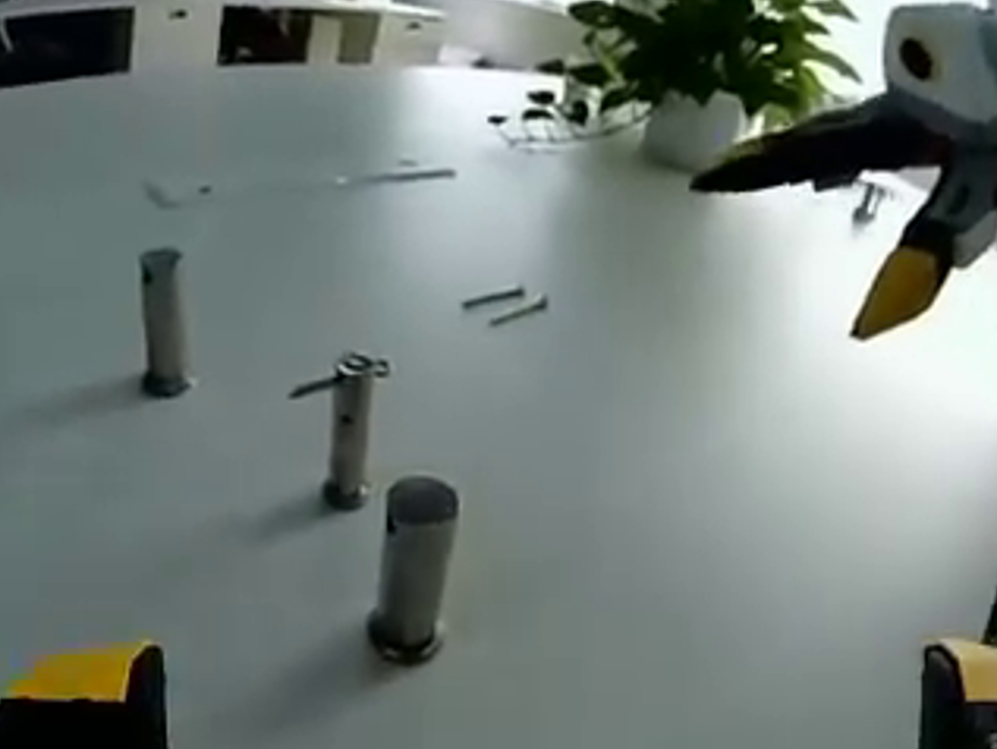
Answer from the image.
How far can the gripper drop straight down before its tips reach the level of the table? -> around 83 mm
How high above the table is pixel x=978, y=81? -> around 222 mm
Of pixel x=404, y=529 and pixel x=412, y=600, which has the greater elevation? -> pixel x=404, y=529
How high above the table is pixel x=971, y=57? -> around 231 mm
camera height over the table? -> around 191 mm
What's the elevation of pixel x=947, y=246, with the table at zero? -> around 148 mm
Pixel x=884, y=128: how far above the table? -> around 179 mm
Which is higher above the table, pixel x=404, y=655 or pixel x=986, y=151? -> pixel x=986, y=151
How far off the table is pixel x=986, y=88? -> around 221 mm
